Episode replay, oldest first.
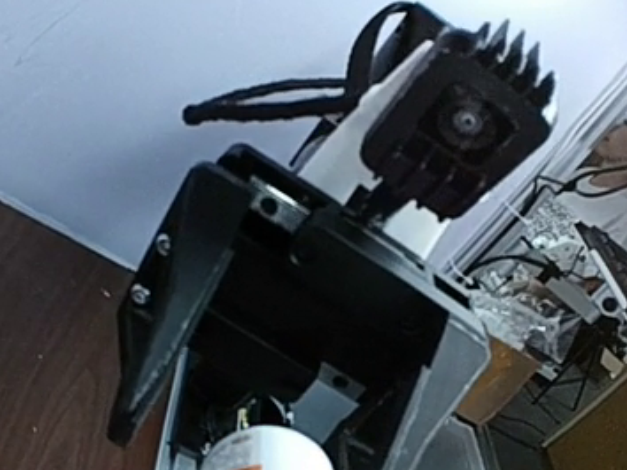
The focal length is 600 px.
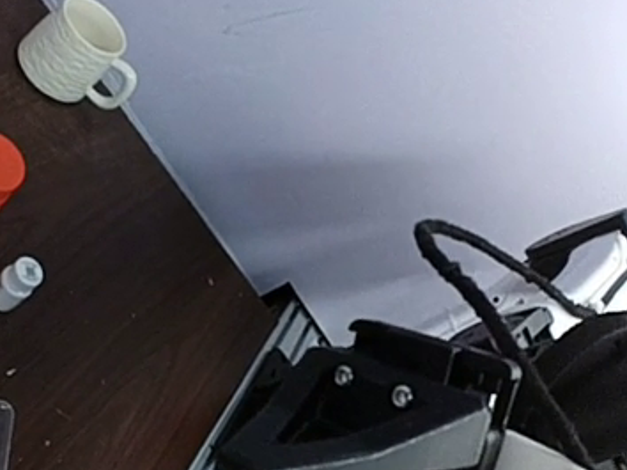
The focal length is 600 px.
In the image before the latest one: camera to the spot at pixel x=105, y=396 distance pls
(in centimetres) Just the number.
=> 55.3
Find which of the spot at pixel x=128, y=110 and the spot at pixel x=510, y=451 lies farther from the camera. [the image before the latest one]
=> spot at pixel x=510, y=451
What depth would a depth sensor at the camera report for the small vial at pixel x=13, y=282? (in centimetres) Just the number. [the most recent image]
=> 42.3
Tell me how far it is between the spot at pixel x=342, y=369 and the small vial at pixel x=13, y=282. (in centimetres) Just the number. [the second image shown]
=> 34.1
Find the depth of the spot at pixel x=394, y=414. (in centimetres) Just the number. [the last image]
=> 17.1
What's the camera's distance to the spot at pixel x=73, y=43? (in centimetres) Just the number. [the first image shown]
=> 66.1
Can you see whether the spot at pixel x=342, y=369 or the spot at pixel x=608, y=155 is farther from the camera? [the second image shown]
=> spot at pixel x=608, y=155
